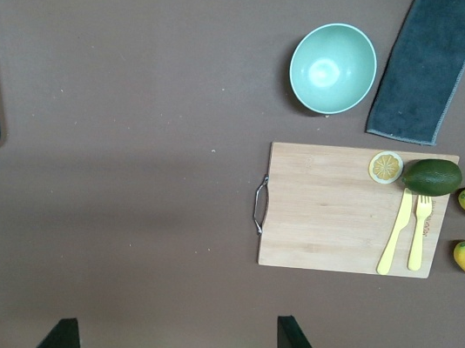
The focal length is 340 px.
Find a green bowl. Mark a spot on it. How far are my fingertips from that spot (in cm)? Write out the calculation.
Where the fingertips would meet: pixel (179, 322), depth ≈ 16.4 cm
Green bowl: pixel (333, 63), depth ≈ 56.0 cm
Forward = object depth - fingertip depth = 56.0 - 16.4 = 39.6 cm
Right of the fingertips ≈ 23.3 cm
Down from the fingertips ≈ -28.7 cm
Distance = √(forward² + right² + down²) = √(39.6² + 23.3² + (-28.7)²) = 54.2 cm
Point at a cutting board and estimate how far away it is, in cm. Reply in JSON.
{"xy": [330, 216], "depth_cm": 62.6}
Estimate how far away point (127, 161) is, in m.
0.632
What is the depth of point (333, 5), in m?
0.549
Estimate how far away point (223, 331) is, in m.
0.713
